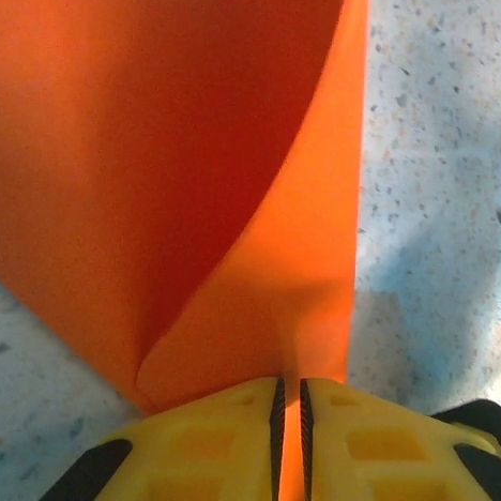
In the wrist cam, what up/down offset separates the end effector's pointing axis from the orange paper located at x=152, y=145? 56 millimeters up.
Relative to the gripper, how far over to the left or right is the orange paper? 24 millimeters left.
